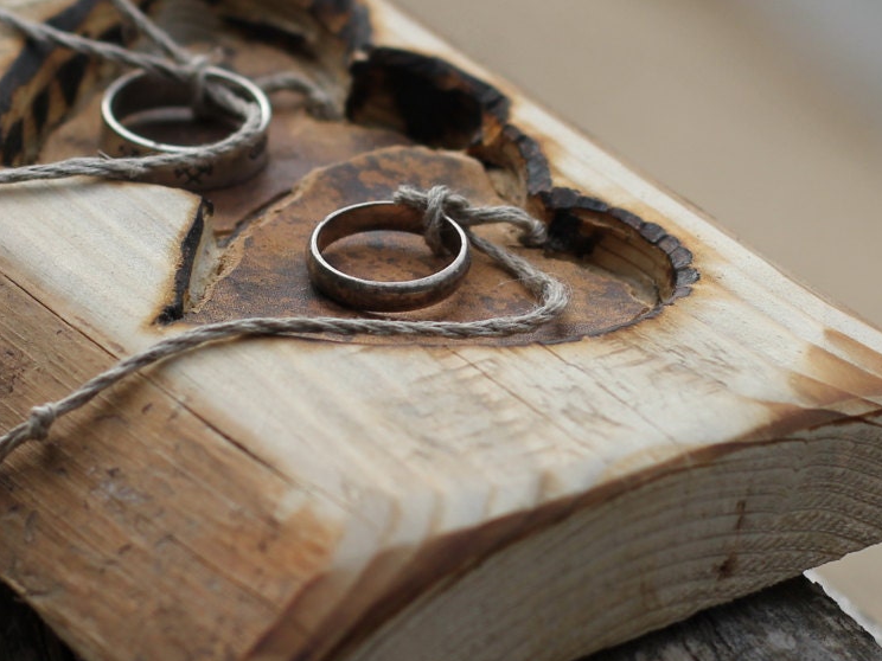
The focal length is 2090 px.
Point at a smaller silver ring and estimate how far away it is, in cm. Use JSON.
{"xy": [173, 95], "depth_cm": 27.5}
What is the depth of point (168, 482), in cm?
20.7
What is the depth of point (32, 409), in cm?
21.5
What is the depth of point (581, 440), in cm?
20.6
